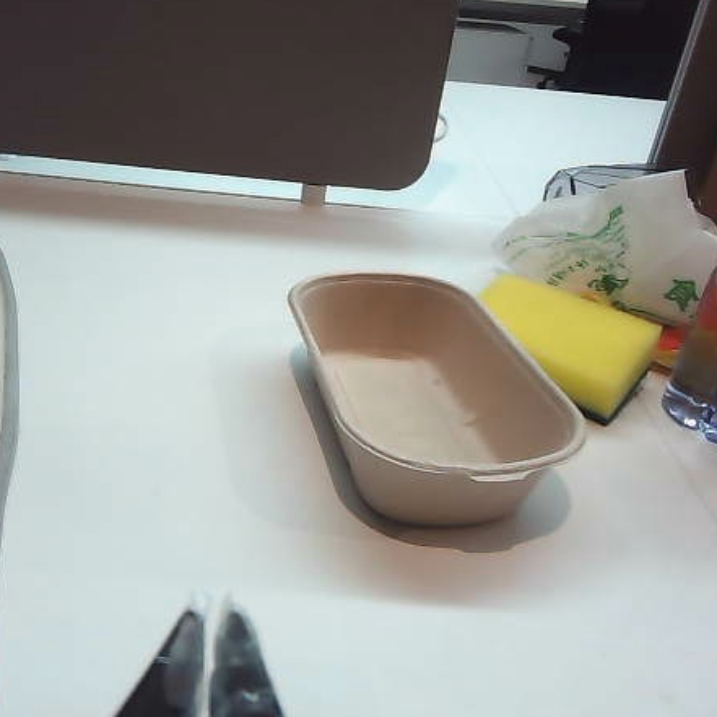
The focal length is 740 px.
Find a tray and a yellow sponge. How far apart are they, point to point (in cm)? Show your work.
Tray: pixel (431, 397), depth ≈ 43.1 cm
Yellow sponge: pixel (571, 340), depth ≈ 43.5 cm
Gap across the image ≈ 8.9 cm
Depth gap = 43.5 − 43.1 = 0.4 cm
Total distance = √(gap across the image² + depth gap²) = √(8.9² + 0.4²) = 8.9 cm
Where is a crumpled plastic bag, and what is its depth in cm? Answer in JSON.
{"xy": [608, 234], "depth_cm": 48.9}
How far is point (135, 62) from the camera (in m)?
0.633
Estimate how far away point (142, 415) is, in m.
0.393
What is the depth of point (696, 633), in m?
0.299
